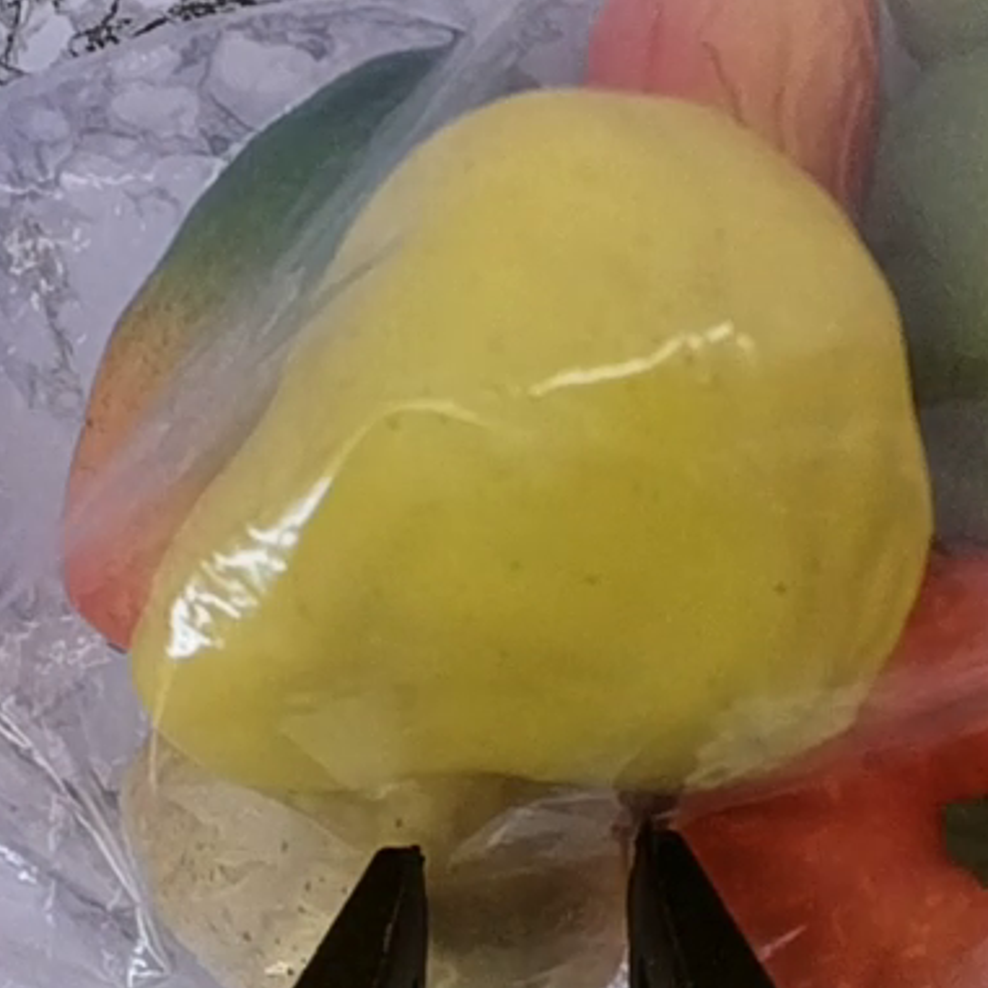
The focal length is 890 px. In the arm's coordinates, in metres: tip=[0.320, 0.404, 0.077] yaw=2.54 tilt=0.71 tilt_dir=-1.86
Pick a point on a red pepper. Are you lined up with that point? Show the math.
Red pepper: at (942, 877)
Going straight down, the gripper lands at: (534, 867)
Error right in the picture ≈ 0.050 m
Error up in the picture ≈ -0.004 m
Picture right, in the arm's axes = (cos(yaw), sin(yaw)) = (cos(2.54), sin(2.54)) = (-0.824, 0.566)
Picture up, in the arm's axes = (-sin(yaw), cos(yaw)) = (-0.566, -0.824)
Move = error right * picture right + error up * picture up = 0.050 * (-0.824, 0.566) + (-0.004) * (-0.566, -0.824) = (-0.039, 0.032) m
New position = tip + move = (0.320, 0.404) + (-0.039, 0.032) = (0.281, 0.436) m
Length of the move = sqrt((-0.039)^2 + 0.032^2) = 0.050 m
Lined up (within 0.02 m)? 0.050 >= 0.02, so no
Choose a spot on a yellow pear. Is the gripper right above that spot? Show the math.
Yellow pear: at (553, 462)
Going straight down, the gripper lands at: (534, 867)
Error right in the picture ≈ 0.009 m
Error up in the picture ≈ 0.043 m
Picture right, in the arm's axes = (cos(yaw), sin(yaw)) = (cos(2.54), sin(2.54)) = (-0.824, 0.566)
Picture up, in the arm's axes = (-sin(yaw), cos(yaw)) = (-0.566, -0.824)
Move = error right * picture right + error up * picture up = 0.009 * (-0.824, 0.566) + 0.043 * (-0.566, -0.824) = (-0.032, -0.030) m
New position = tip + move = (0.320, 0.404) + (-0.032, -0.030) = (0.288, 0.374) m
Length of the move = sqrt((-0.032)^2 + (-0.030)^2) = 0.044 m
Lined up (within 0.02 m)? 0.044 >= 0.02, so no
